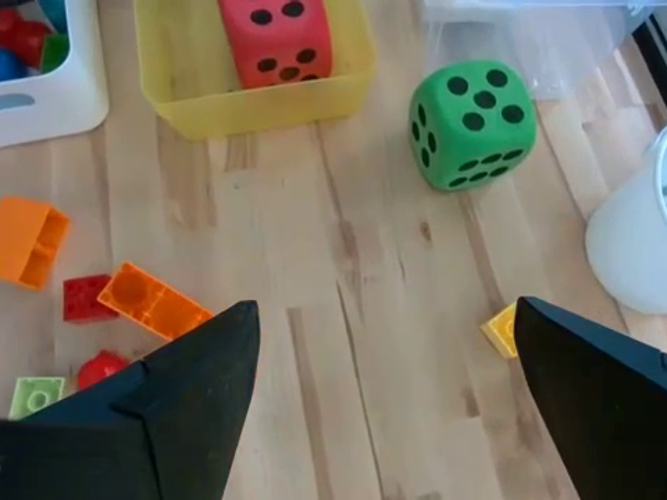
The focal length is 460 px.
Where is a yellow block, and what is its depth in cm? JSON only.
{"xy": [498, 328], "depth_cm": 34.6}
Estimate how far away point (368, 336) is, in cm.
35.9
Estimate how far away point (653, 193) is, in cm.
29.0
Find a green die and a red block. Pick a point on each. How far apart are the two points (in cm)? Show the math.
Green die: pixel (473, 113), depth ≈ 33.6 cm
Red block: pixel (84, 310), depth ≈ 33.2 cm
Offset across the image ≈ 32.2 cm
Depth offset = 33.6 - 33.2 = 0.4 cm
Total distance = √(offset across the image² + depth offset²) = √(32.2² + 0.4²) = 32.2 cm
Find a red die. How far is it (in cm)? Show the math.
Location: (278, 28)
Edge pixels: (231, 45), (328, 31)
Size in pixels = √((328 - 231)² + (45 - 31)²) = 98 px
Actual size ≈ 7.6 cm
Distance = focal length · actual size / size in pixels = 460 · 7.6 / 98 = 35.7 cm
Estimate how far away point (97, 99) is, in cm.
37.9
